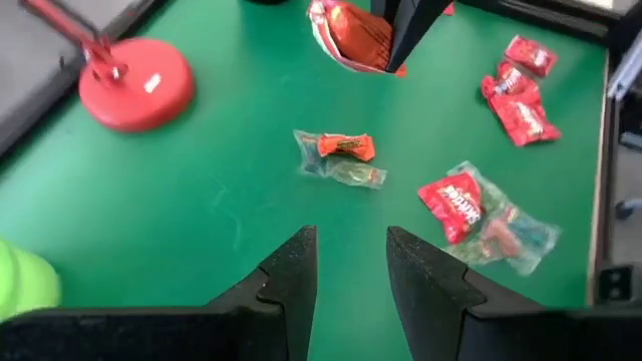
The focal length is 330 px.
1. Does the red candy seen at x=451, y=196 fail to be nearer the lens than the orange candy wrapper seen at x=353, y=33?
Yes
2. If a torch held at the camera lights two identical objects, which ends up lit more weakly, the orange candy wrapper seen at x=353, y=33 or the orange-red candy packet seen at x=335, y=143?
The orange-red candy packet
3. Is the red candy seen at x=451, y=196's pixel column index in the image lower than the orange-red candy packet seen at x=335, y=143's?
No
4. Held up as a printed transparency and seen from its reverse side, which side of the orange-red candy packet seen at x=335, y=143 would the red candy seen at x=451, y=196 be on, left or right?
Left
